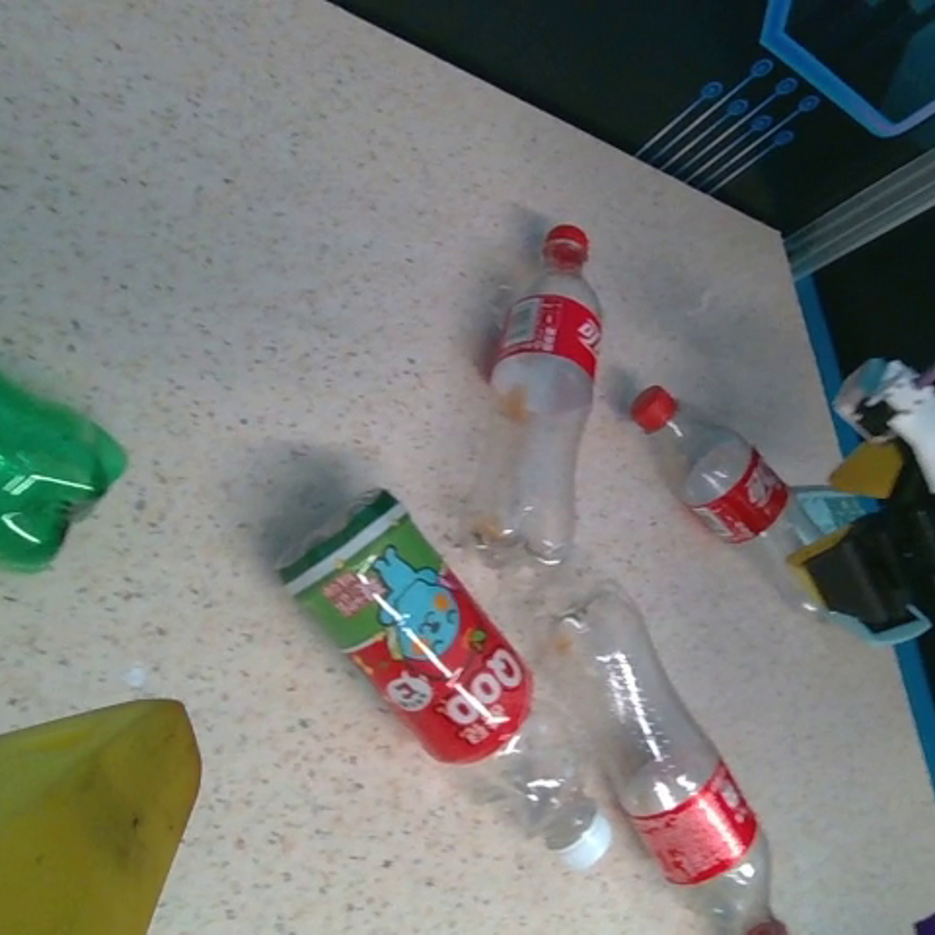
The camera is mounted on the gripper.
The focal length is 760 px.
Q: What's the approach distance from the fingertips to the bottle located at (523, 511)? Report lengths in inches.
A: approx. 11 inches
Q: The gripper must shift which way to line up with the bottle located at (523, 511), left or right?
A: left
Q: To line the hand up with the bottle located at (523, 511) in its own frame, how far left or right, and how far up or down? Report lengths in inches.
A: left by 1 inch, down by 5 inches
